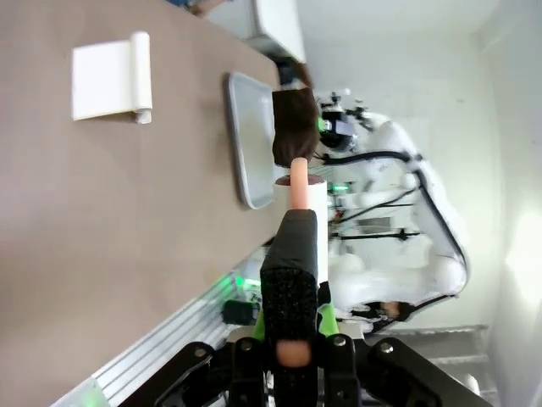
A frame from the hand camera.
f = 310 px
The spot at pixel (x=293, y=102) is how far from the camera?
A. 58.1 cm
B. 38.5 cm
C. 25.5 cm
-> A
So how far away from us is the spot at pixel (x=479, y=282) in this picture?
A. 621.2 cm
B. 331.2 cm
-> B
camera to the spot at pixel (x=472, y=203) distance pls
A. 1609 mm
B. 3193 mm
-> B
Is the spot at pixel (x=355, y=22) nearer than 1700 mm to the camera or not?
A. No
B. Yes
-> A
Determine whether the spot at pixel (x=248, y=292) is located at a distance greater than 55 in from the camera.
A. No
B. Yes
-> A
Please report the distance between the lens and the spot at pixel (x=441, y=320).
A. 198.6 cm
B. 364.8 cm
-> B
